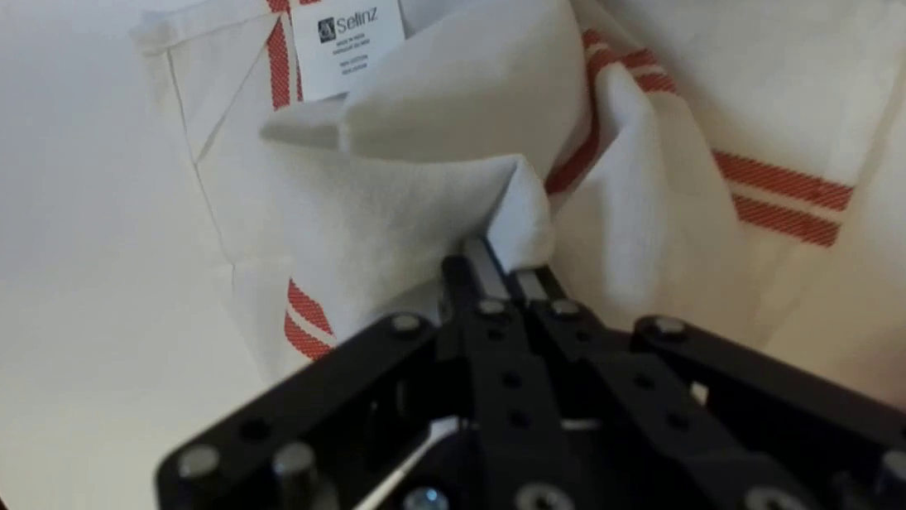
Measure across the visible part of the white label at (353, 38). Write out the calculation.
Actual span: about 5.1 cm
Edge pixels: (297, 57), (404, 22)
Apparent span = sqrt((404 - 297)^2 + (57 - 22)^2) = 113 px
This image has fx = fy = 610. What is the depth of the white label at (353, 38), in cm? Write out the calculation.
Distance = focal length * actual span / apparent span = 610 * 5.1 / 113 = 27.5 cm
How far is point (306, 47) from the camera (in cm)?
27.3
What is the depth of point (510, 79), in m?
0.187
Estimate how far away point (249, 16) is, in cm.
27.6
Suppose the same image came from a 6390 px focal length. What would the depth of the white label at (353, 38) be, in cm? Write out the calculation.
Distance = focal length * actual span / apparent span = 6390 * 5.1 / 113 = 288.4 cm
